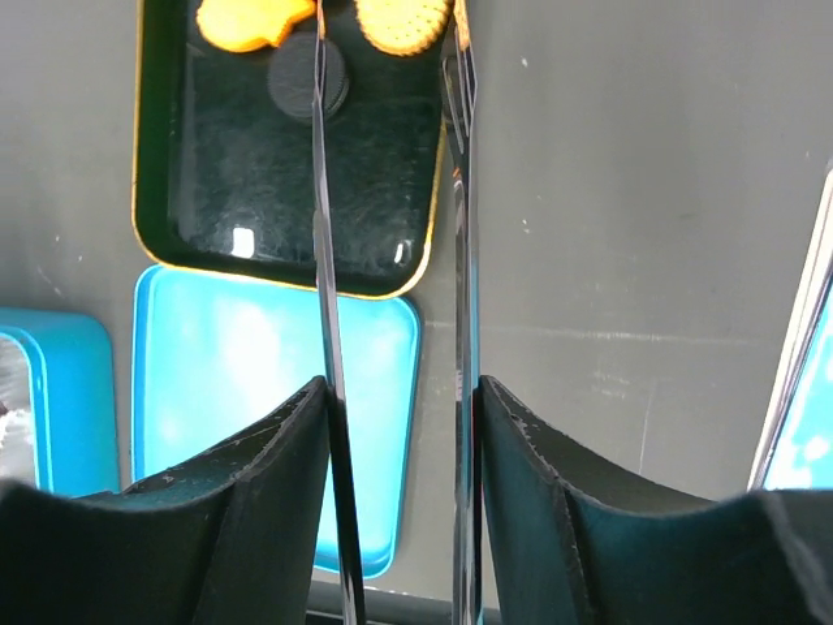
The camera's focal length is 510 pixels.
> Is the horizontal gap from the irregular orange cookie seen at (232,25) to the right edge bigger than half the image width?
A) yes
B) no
A
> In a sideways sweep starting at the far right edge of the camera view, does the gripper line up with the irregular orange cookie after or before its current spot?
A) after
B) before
A
